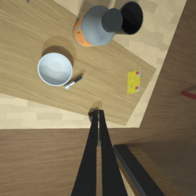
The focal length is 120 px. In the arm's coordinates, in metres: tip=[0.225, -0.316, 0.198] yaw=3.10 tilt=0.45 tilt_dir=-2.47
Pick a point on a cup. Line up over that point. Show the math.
Cup: pixel (130, 18)
Where the gripper would land: (70, 75)
Error right in the picture: about 0.170 m
Error up in the picture: about 0.143 m
Picture right, in the arm's axes = (cos(yaw), sin(yaw)) = (cos(3.10), sin(3.10)) = (-0.999, 0.042)
Picture up, in the arm's axes = (-sin(yaw), cos(yaw)) = (-0.042, -0.999)
Move = error right * picture right + error up * picture up = 0.170 * (-0.999, 0.042) + 0.143 * (-0.042, -0.999) = (-0.176, -0.136) m
New position = tip + move = (0.225, -0.316) + (-0.176, -0.136) = (0.049, -0.452) m
Distance to move = sqrt((-0.176)^2 + (-0.136)^2) = 0.222 m
Lined up to begin with (within 0.02 m)? 0.222 >= 0.02, so no
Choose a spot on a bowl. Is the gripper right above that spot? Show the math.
Bowl: pixel (55, 69)
Where the gripper would land: (70, 75)
Error right in the picture: about -0.040 m
Error up in the picture: about 0.015 m
Picture right, in the arm's axes = (cos(yaw), sin(yaw)) = (cos(3.10), sin(3.10)) = (-0.999, 0.042)
Picture up, in the arm's axes = (-sin(yaw), cos(yaw)) = (-0.042, -0.999)
Move = error right * picture right + error up * picture up = -0.040 * (-0.999, 0.042) + 0.015 * (-0.042, -0.999) = (0.039, -0.017) m
New position = tip + move = (0.225, -0.316) + (0.039, -0.017) = (0.264, -0.333) m
Distance to move = sqrt(0.039^2 + (-0.017)^2) = 0.043 m
Lined up (within 0.02 m)? 0.043 >= 0.02, so no
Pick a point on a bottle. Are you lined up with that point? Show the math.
Bottle: pixel (97, 26)
Where the gripper would land: (70, 75)
Error right in the picture: about 0.035 m
Error up in the picture: about 0.103 m
Picture right, in the arm's axes = (cos(yaw), sin(yaw)) = (cos(3.10), sin(3.10)) = (-0.999, 0.042)
Picture up, in the arm's axes = (-sin(yaw), cos(yaw)) = (-0.042, -0.999)
Move = error right * picture right + error up * picture up = 0.035 * (-0.999, 0.042) + 0.103 * (-0.042, -0.999) = (-0.039, -0.101) m
New position = tip + move = (0.225, -0.316) + (-0.039, -0.101) = (0.186, -0.417) m
Distance to move = sqrt((-0.039)^2 + (-0.101)^2) = 0.108 m
Lined up (within 0.02 m)? 0.108 >= 0.02, so no
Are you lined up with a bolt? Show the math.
Bolt: pixel (72, 83)
Where the gripper would land: (70, 75)
Error right in the picture: about 0.004 m
Error up in the picture: about -0.026 m
Picture right, in the arm's axes = (cos(yaw), sin(yaw)) = (cos(3.10), sin(3.10)) = (-0.999, 0.042)
Picture up, in the arm's axes = (-sin(yaw), cos(yaw)) = (-0.042, -0.999)
Move = error right * picture right + error up * picture up = 0.004 * (-0.999, 0.042) + (-0.026) * (-0.042, -0.999) = (-0.003, 0.026) m
New position = tip + move = (0.225, -0.316) + (-0.003, 0.026) = (0.222, -0.290) m
Distance to move = sqrt((-0.003)^2 + 0.026^2) = 0.026 m
Lined up (within 0.02 m)? 0.026 >= 0.02, so no
